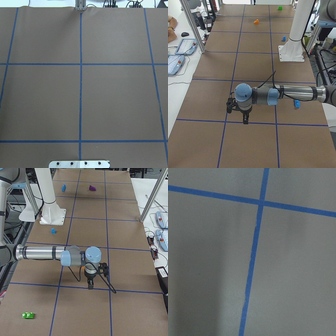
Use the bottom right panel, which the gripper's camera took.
- depth to the surface at (198, 307): 31.7cm
- the surface at (316, 264) camera distance: 32.5cm
- Distance (the surface at (273, 281), the surface at (316, 264)): 9.2cm
- the surface at (170, 315) depth (from camera): 31.5cm
- the surface at (172, 237) distance from viewpoint: 30.7cm
